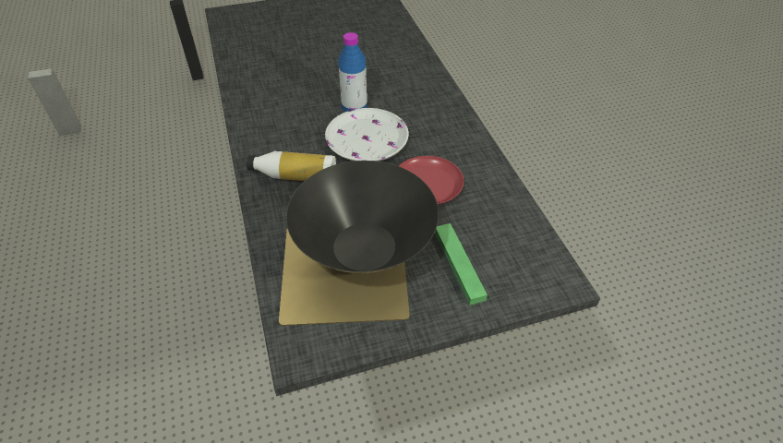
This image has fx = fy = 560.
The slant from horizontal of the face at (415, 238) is 52°.
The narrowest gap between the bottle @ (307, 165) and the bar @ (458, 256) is 0.230 m.
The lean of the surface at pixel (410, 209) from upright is 38°.
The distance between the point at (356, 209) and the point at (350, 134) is 0.253 m.
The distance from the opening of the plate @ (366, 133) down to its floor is 0.016 m.
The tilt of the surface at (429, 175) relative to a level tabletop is 0°.
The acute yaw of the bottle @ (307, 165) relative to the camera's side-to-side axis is 7°.
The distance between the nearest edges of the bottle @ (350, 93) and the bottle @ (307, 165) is 0.191 m.
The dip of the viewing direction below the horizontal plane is 48°.
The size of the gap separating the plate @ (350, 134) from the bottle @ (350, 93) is 0.007 m.
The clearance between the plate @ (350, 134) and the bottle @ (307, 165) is 0.025 m.
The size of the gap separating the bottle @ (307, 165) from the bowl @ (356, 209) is 0.070 m.
